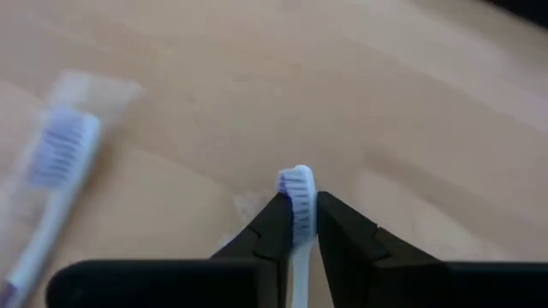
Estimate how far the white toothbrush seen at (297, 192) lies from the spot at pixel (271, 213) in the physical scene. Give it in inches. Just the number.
0.9
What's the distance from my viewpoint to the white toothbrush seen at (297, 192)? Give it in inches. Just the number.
4.1
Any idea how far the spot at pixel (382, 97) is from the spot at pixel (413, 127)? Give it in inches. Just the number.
0.8
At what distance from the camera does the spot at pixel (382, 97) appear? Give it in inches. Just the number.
5.5
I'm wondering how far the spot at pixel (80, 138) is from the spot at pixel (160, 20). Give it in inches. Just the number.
2.7
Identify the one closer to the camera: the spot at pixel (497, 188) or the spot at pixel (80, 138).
spot at pixel (80, 138)
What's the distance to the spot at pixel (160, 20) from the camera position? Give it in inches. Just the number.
5.3
